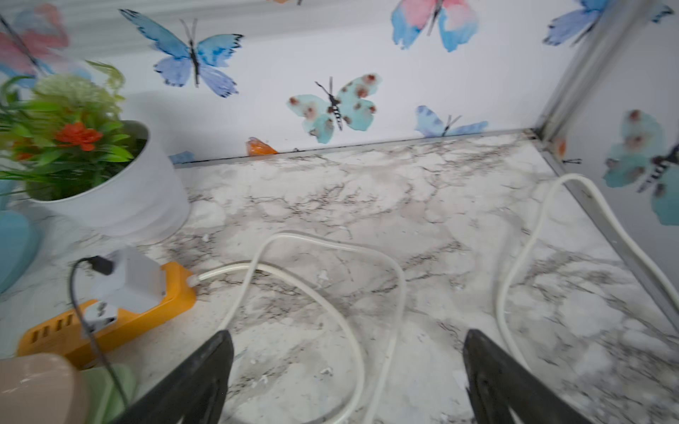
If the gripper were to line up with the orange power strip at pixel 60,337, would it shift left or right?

Left, as far as I can tell.

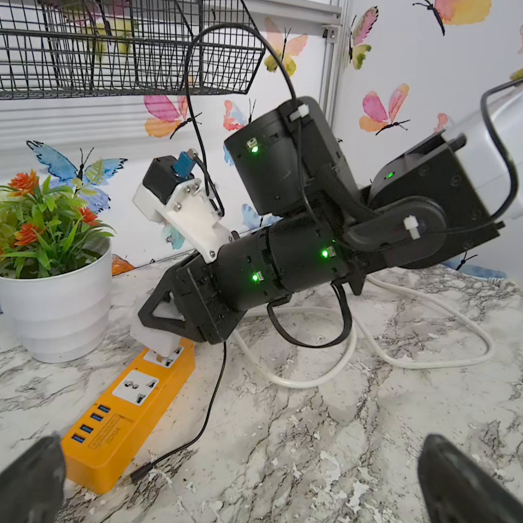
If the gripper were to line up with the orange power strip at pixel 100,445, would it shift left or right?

Left, as far as I can tell.

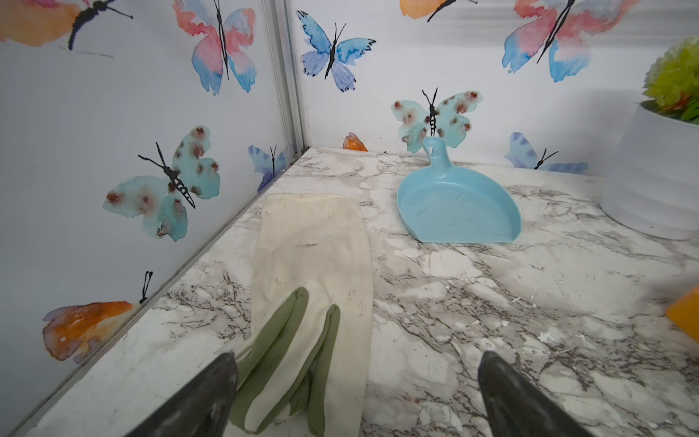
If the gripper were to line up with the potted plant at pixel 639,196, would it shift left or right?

Right, as far as I can tell.

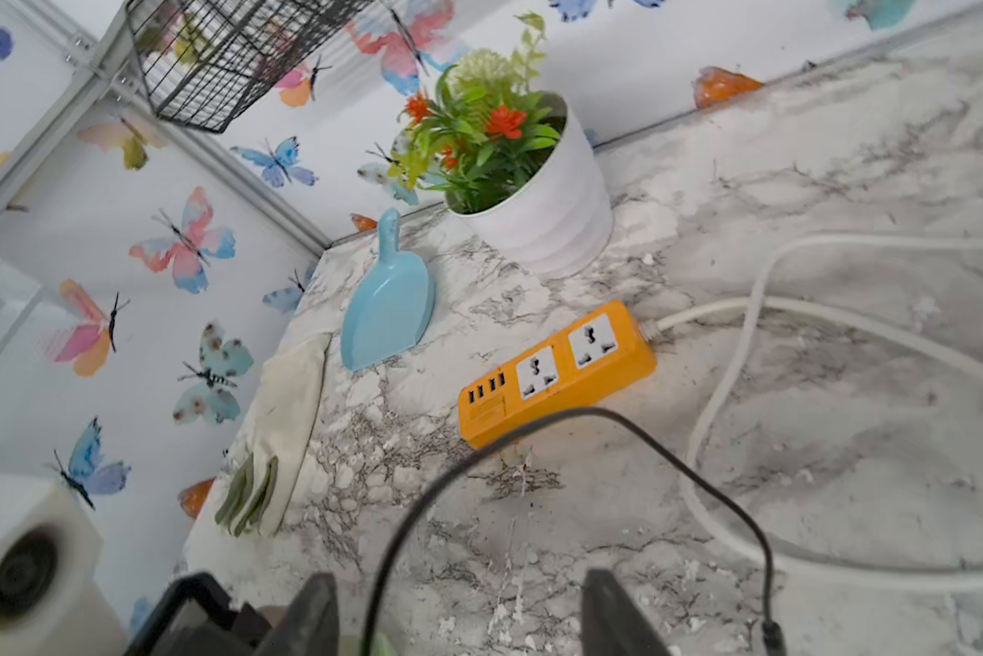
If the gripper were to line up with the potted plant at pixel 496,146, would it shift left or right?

Right, as far as I can tell.

